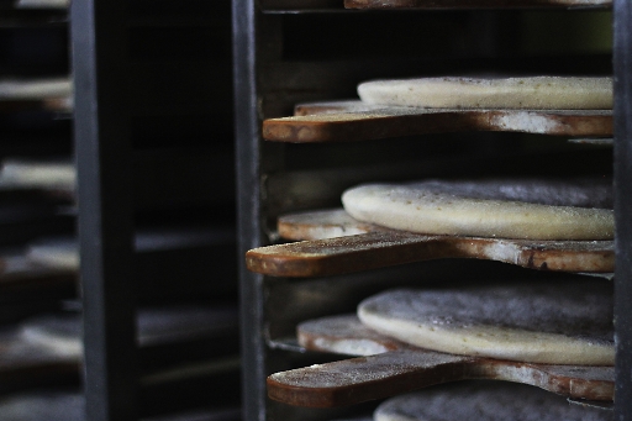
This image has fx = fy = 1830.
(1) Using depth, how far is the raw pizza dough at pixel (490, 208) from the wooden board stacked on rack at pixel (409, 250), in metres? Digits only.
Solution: 0.09
